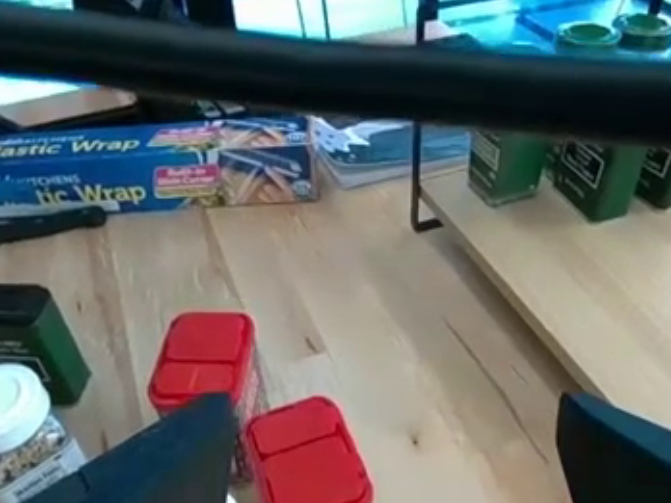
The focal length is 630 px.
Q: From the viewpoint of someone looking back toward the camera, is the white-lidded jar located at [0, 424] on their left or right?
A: Right.
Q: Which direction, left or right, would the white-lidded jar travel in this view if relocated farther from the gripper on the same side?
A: Left.
